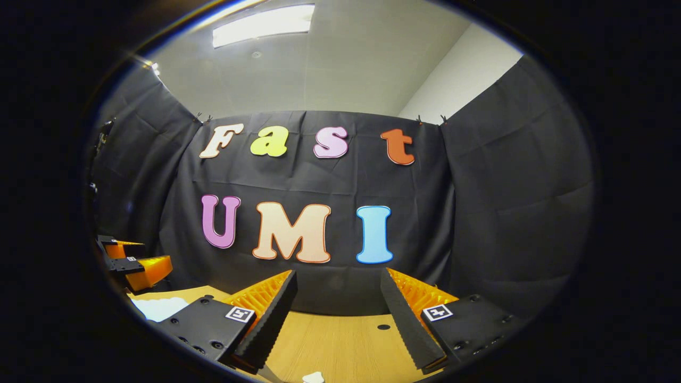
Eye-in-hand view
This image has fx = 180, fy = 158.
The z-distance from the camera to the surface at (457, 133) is 839 millimeters.
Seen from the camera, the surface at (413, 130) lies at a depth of 1020 millimeters.
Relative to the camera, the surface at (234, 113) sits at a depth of 2310 millimeters.
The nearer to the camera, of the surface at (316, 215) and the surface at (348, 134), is the surface at (316, 215).
